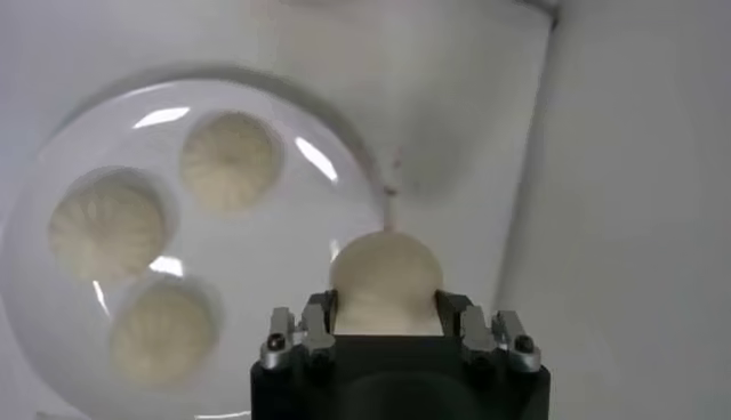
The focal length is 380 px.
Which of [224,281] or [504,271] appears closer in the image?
[224,281]

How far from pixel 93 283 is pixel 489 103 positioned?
47.0 centimetres

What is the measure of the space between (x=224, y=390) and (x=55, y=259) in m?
0.201

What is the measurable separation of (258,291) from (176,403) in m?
0.136

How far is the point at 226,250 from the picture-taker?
0.380m

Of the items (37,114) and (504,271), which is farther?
(504,271)

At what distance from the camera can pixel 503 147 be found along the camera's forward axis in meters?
0.469

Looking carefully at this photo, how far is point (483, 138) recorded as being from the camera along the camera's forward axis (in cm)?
46.4

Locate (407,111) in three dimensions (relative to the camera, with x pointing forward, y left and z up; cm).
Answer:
(43.5, -4.4, 11.7)

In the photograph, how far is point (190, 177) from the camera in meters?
0.361

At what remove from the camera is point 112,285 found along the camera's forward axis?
0.352 metres

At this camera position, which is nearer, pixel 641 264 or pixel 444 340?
pixel 444 340

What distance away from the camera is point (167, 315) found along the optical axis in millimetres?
368

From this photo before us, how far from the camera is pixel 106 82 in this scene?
34.6 cm

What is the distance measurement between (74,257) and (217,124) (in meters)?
0.176

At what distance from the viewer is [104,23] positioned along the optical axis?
34.4 cm

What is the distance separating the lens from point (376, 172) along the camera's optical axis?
428mm

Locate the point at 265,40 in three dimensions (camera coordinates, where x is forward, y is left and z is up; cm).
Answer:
(38.6, 10.8, 17.8)

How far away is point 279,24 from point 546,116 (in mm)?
309

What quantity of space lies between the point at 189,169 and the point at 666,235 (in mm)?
405

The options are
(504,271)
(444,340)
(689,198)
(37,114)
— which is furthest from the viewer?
(504,271)

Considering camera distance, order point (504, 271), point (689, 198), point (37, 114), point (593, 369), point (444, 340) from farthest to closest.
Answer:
point (504, 271), point (37, 114), point (593, 369), point (689, 198), point (444, 340)

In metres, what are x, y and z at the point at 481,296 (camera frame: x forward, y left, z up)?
(0.464, -0.139, -0.105)
